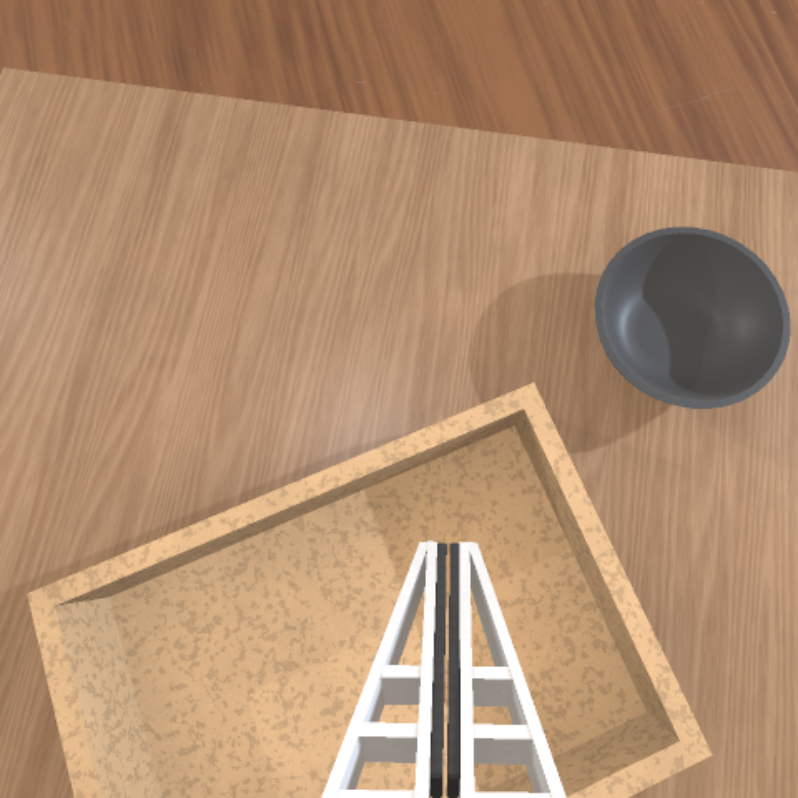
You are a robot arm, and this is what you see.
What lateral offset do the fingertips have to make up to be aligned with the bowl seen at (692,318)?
4.2 in right
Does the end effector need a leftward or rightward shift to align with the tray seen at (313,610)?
Left
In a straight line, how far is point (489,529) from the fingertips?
4.6 in
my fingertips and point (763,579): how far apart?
6.8 in
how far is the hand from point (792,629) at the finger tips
7.2 in
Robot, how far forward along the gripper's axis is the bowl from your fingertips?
5.8 in
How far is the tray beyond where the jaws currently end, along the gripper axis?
1.9 in
